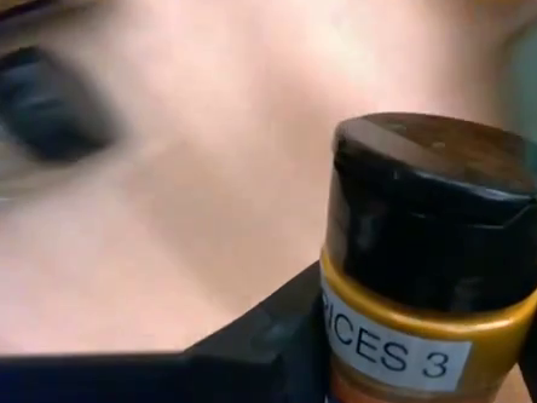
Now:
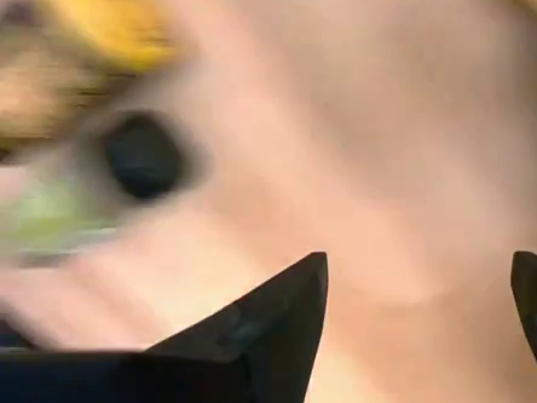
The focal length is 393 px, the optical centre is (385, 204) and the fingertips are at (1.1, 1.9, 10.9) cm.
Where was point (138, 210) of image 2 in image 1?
[50, 172]
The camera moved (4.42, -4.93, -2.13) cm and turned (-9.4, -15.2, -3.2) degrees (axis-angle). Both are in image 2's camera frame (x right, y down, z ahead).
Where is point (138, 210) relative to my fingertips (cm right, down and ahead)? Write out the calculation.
Same point in image 1: (50, 172)
Lens distortion: small
Without the rotation = (50, 172) rotated by (9.4, 15.2, 3.2) degrees = (197, 102)
Disparity in y = 102 − 210 = -108 px
Pixels from centre = 102 − 204 = -102 px
Depth = (focal length × move down − pixels from centre × move ahead) ÷ disparity = (393 × (-4.93) − (-102) × (-2.13)) ÷ (-108) = (-1937.49 − 217.26) ÷ (-108) = -2154.75 ÷ (-108) = 20.0 cm
Right of the camera = (x − centre x) × depth ÷ focal length = (138 − 385) × 20.0 ÷ 393 = -12.6 cm
Down from the camera = (y − centre y) × depth ÷ focal length = (210 − 204) × 20.0 ÷ 393 = 0.3 cm
From the fingertips = (right, down, depth) − fingertips = (-12.6, 0.3, 20.0) − (1.1, 1.9, 10.9) = (-13.7, -1.6, 9.1) cm
Between the fingers? no
